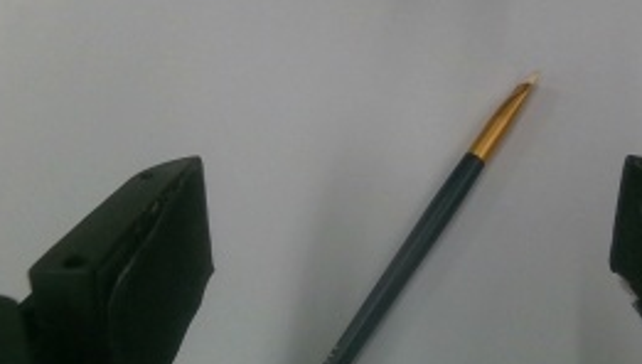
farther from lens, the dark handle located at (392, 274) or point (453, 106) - point (453, 106)
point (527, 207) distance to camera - 6.7 in
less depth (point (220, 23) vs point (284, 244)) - point (284, 244)
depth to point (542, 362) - 5.9 in
